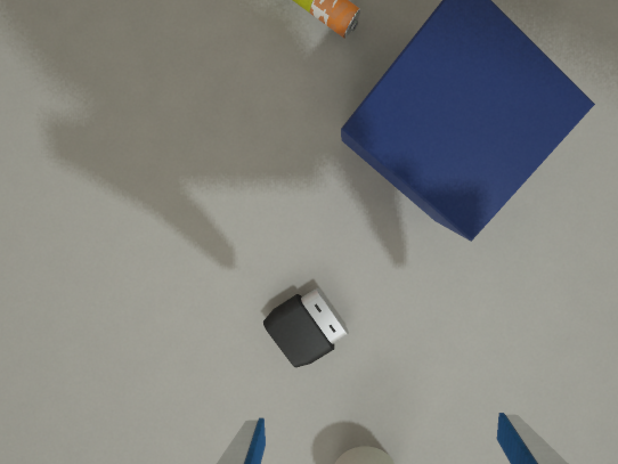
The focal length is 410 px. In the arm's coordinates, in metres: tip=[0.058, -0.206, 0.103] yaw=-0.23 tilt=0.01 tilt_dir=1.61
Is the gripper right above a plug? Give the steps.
Plug: at (305, 327)
Where the gripper would land: (367, 331)
Gap right in the picture ≈ -0.025 m
Gap up in the picture ≈ 0.005 m
Picture right, in the arm's axes = (cos(yaw), sin(yaw)) = (cos(-0.23), sin(-0.23)) = (0.974, -0.228)
Picture up, in the arm's axes = (-sin(yaw), cos(yaw)) = (0.228, 0.974)
Move = gap right × picture right + gap up × picture up = -0.025 × (0.974, -0.228) + 0.005 × (0.228, 0.974) = (-0.023, 0.011) m
Target = tip + move = (0.058, -0.206) + (-0.023, 0.011) = (0.035, -0.195) m
Distance to move = √((-0.023)² + 0.011²) = 0.025 m
Lined up (within 0.02 m)? 0.025 ≥ 0.02, so no
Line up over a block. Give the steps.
Block: at (465, 113)
Where the gripper would land: (367, 331)
Gap right in the picture ≈ 0.024 m
Gap up in the picture ≈ 0.082 m
Picture right, in the arm's axes = (cos(yaw), sin(yaw)) = (cos(-0.23), sin(-0.23)) = (0.974, -0.228)
Picture up, in the arm's axes = (-sin(yaw), cos(yaw)) = (0.228, 0.974)
Move = gap right × picture right + gap up × picture up = 0.024 × (0.974, -0.228) + 0.082 × (0.228, 0.974) = (0.042, 0.074) m
Target = tip + move = (0.058, -0.206) + (0.042, 0.074) = (0.100, -0.132) m
Distance to move = √(0.042² + 0.074²) = 0.085 m
Lined up before the move (within 0.02 m)? 0.085 ≥ 0.02, so no
